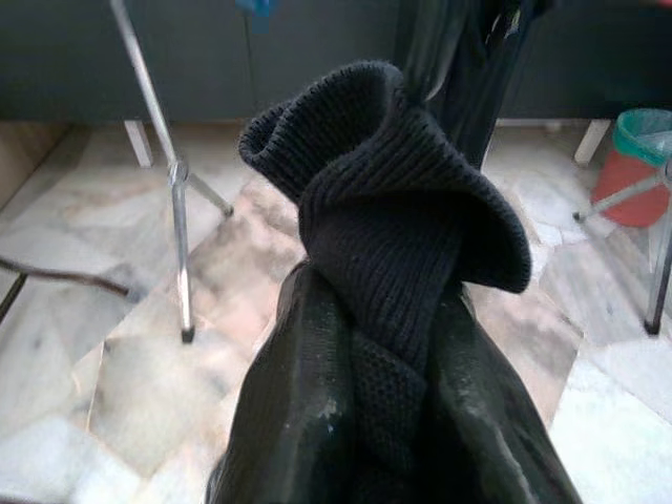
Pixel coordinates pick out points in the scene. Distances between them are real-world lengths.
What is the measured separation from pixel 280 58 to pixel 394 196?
105.2cm

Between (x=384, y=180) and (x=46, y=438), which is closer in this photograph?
(x=384, y=180)

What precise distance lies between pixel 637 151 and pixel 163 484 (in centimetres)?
123.3

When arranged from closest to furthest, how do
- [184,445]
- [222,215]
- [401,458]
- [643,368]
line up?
[401,458] < [184,445] < [643,368] < [222,215]

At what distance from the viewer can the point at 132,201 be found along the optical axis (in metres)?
1.167

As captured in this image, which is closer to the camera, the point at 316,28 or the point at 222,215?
the point at 316,28

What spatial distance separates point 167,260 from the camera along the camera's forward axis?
1019 millimetres

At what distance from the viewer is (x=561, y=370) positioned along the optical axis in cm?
85.0

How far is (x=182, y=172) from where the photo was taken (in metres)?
0.826

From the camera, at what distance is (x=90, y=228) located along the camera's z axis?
108.9 centimetres

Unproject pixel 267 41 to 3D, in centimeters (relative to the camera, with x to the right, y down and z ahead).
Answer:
(-17.1, -48.5, 97.6)

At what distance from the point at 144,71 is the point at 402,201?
0.757m

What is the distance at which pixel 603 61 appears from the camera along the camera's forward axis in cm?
105.0

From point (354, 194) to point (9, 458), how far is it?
94.7 centimetres

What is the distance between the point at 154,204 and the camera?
115.9 cm

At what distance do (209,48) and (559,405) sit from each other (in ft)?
3.499

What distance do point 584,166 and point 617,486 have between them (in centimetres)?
97.0

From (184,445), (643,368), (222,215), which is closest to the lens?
(184,445)

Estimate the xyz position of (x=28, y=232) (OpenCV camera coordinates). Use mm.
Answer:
(-799, -47, 1075)

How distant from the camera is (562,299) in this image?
97.1 cm

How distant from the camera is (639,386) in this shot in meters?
0.834

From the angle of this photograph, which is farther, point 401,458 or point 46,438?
point 46,438

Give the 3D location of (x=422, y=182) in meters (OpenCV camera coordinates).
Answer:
(0.012, -0.010, 0.062)
